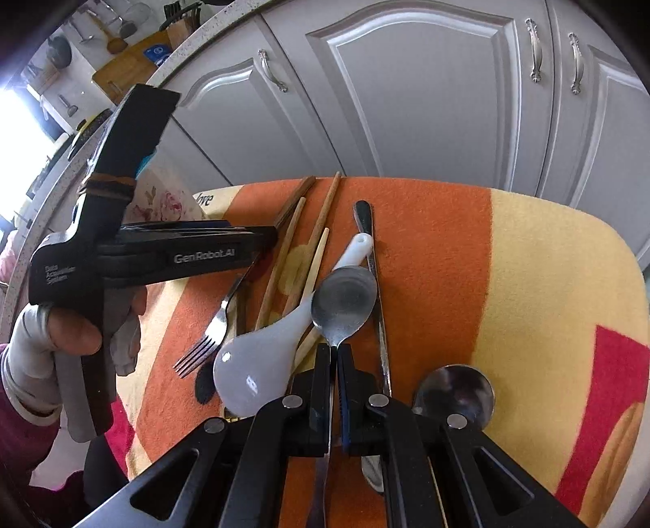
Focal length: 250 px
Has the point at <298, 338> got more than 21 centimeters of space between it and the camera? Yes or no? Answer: no
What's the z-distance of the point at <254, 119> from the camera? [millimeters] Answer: 476 millimeters
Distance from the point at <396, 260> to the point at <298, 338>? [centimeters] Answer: 7.8 centimeters
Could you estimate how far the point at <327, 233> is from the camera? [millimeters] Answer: 184 millimeters
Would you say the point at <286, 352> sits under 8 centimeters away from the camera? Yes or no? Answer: no
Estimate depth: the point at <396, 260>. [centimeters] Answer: 15.5 centimeters
